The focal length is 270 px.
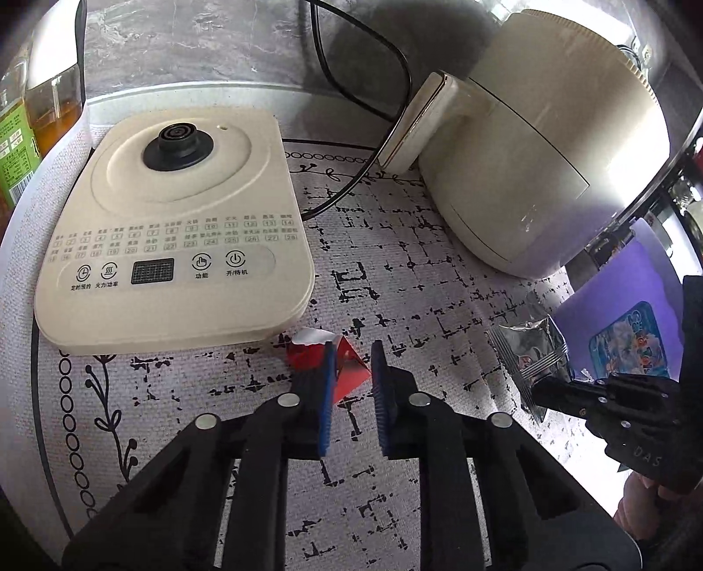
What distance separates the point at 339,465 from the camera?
0.115 meters

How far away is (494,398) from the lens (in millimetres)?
169

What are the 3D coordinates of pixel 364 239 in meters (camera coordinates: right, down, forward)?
(0.010, -0.032, 0.205)

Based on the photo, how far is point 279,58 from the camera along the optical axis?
7.44 inches

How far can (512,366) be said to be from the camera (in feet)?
0.484

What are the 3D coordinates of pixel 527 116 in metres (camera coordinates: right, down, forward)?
(0.136, -0.127, 0.145)

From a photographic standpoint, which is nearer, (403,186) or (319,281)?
(319,281)

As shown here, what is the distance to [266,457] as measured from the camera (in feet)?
0.179

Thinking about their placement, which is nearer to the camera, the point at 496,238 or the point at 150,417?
the point at 150,417

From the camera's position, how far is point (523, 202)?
0.180m

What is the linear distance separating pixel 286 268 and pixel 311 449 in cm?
9.1

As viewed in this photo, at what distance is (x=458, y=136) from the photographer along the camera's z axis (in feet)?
0.702

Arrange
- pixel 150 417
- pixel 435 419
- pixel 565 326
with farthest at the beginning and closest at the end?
pixel 565 326
pixel 150 417
pixel 435 419

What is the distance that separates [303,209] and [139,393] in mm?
168

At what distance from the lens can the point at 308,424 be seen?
0.069 m

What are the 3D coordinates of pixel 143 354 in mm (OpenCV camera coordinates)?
(-109, 38, 107)

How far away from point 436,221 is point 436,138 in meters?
0.093

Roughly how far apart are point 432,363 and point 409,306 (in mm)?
43

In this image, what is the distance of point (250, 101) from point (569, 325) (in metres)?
0.397

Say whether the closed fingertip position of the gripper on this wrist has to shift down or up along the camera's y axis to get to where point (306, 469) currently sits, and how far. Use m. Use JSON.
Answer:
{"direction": "down", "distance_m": 0.058}

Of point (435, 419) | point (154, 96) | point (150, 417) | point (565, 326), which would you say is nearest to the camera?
point (435, 419)

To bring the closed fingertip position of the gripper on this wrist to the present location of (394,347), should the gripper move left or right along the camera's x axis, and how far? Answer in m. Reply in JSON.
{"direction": "right", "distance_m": 0.028}

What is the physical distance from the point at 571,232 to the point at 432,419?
23.4 centimetres

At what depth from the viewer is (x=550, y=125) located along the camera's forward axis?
5.23 inches

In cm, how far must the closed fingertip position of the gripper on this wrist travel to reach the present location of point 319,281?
5.7

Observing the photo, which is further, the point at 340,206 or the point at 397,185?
the point at 397,185

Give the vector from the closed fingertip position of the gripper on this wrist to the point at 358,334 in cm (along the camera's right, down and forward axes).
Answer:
(0.5, -0.3, 3.1)
